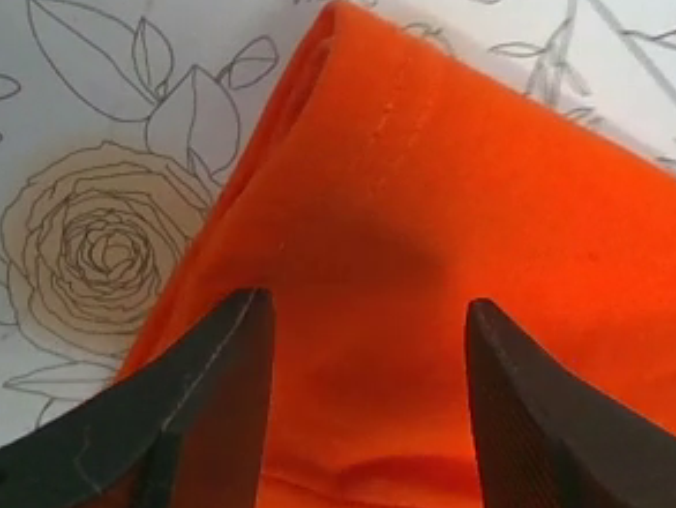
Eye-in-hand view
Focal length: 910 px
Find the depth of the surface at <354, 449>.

It's roughly 16.9 cm from the lens.

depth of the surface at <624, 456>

Estimated at 8.1 cm.

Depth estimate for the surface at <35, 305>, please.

Close to 15.7 cm.

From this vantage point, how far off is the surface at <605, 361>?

16.9 cm from the camera.

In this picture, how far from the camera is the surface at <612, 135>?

It's roughly 16.0 cm from the lens.

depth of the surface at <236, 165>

15.2 cm, roughly.

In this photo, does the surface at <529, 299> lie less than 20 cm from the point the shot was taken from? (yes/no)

yes

